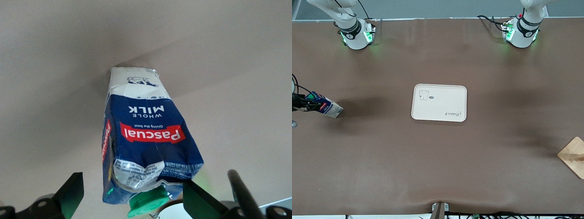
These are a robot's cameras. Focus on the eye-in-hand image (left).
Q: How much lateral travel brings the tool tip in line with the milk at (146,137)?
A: 1.0 centimetres right
